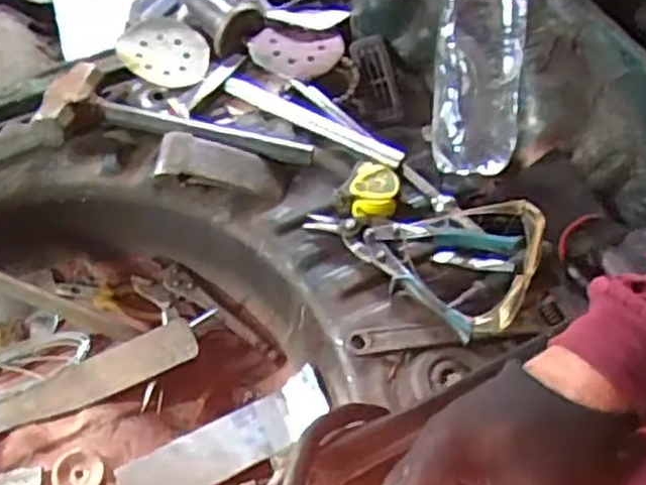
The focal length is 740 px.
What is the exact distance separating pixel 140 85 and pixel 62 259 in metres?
0.259

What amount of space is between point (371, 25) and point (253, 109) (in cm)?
19.5

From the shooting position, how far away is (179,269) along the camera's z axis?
38.35 inches

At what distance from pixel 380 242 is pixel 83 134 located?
0.410 m

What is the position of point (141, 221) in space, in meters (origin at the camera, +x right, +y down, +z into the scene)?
(-0.233, -0.027, 0.938)

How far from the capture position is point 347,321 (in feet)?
2.686

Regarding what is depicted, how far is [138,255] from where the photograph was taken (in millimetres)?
984

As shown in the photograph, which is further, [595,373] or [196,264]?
[196,264]

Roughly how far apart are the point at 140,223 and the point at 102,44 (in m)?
0.941

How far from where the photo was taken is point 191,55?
102.8 cm

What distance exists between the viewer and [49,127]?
35.91 inches

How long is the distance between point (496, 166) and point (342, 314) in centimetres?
26.9

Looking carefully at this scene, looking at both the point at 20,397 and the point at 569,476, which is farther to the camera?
the point at 20,397

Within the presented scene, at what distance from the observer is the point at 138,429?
2.815 ft

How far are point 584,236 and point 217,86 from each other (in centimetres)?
49.0

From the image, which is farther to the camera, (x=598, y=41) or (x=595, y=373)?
(x=598, y=41)

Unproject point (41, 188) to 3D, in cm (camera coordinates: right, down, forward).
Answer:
(-34.7, -6.8, 89.2)

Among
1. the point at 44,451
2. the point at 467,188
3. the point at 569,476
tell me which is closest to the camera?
the point at 569,476

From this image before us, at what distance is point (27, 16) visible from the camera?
149.9cm

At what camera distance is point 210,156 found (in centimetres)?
89.5

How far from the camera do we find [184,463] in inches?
32.31

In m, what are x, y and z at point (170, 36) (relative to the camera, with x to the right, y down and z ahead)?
(-0.215, -0.289, 1.035)

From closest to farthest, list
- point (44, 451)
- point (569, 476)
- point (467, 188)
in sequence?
point (569, 476) → point (44, 451) → point (467, 188)
